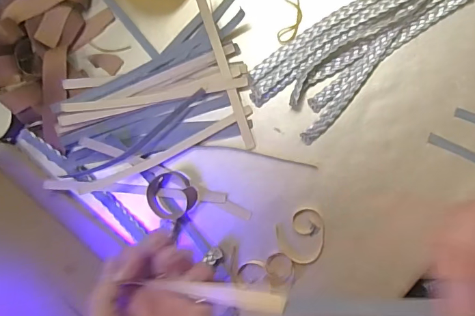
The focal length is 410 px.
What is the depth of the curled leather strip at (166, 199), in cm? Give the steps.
Endpoints: (145, 195), (198, 195)
Real span ~ 5.0 cm
Apparent span = 198 - 145 = 53 px
Depth = focal length * real span / apparent span = 410 * 5.0 / 53 = 38.7 cm
